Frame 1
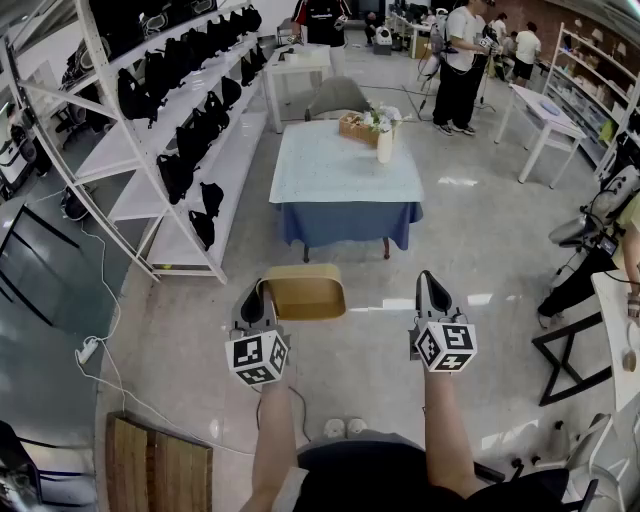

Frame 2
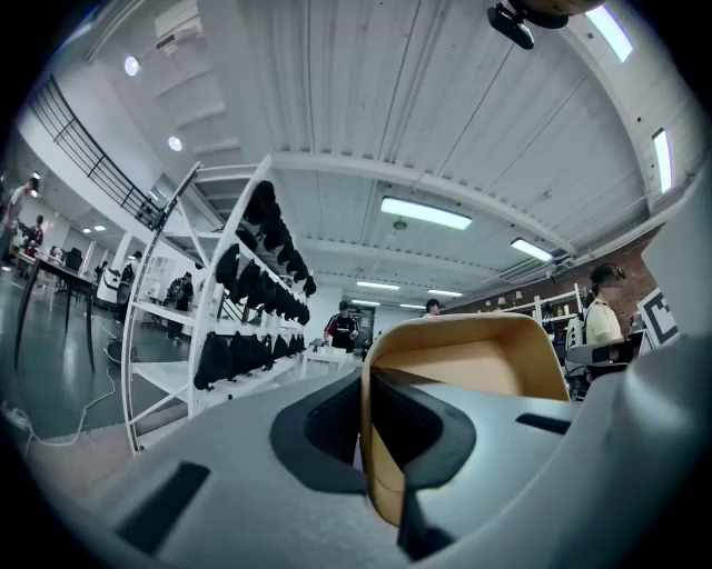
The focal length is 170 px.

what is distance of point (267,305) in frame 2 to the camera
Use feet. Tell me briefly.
Roughly 3.8ft from the viewpoint.
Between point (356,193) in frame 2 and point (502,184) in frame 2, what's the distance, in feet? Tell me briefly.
~6.2ft
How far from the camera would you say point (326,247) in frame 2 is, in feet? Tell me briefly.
Looks like 10.8ft.
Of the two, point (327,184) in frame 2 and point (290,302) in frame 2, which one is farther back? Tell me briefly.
Probably point (327,184) in frame 2.
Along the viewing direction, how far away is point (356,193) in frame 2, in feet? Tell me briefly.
6.9ft from the camera.
